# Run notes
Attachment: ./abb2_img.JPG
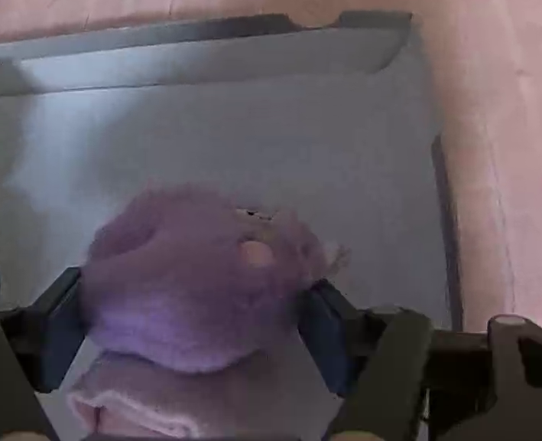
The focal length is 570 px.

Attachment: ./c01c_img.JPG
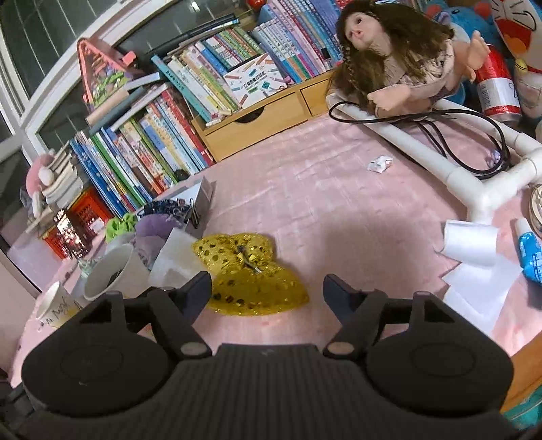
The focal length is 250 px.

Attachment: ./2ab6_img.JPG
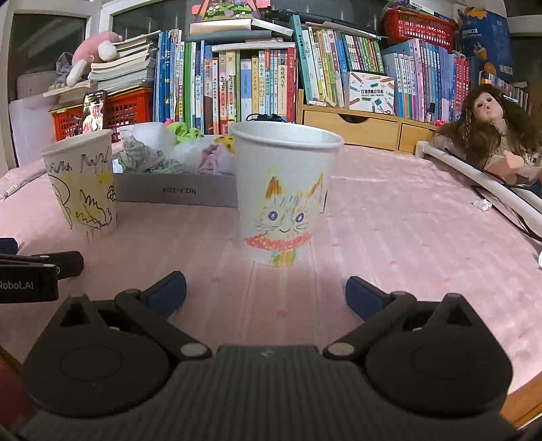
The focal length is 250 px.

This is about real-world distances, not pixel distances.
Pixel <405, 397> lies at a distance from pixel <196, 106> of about 0.654 metres.
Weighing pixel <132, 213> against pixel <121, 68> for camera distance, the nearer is pixel <132, 213>.
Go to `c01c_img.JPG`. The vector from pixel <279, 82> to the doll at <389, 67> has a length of 0.301 metres.
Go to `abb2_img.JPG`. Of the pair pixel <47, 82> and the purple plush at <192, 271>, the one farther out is pixel <47, 82>.
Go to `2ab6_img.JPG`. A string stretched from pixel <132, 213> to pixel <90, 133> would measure 0.095 metres.
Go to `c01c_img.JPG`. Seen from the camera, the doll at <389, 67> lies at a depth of 0.263 metres.
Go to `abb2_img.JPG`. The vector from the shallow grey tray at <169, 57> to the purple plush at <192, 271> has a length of 0.121 metres.
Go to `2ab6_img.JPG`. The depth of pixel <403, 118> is 0.517 metres.
